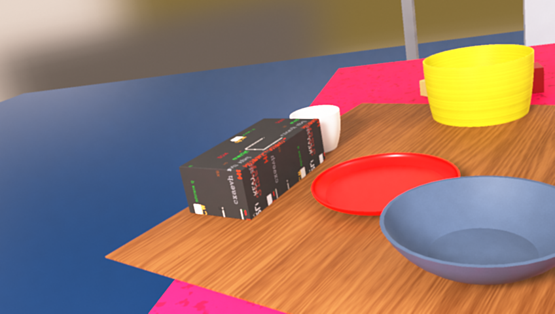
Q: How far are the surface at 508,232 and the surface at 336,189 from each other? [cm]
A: 17.6 cm.
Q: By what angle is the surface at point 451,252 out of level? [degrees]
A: 0 deg.
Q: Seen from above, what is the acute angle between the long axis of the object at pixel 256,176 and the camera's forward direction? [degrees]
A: 35 deg.
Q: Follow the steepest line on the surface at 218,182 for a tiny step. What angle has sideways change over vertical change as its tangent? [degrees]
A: 0 deg.
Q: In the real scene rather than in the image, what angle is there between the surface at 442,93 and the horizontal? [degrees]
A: 86 deg.
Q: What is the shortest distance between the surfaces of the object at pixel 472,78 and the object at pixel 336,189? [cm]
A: 12.0 cm.
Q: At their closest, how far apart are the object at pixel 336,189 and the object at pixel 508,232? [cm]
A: 2.0 cm.
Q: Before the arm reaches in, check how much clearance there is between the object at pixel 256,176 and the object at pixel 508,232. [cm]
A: 14.2 cm.
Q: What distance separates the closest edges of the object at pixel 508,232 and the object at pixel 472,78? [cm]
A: 22.3 cm.
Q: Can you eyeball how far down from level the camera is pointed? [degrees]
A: 19 deg.
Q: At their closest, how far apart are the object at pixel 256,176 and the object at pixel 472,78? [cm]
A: 15.9 cm.
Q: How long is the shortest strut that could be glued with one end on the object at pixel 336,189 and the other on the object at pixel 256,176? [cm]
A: 2.9 cm.
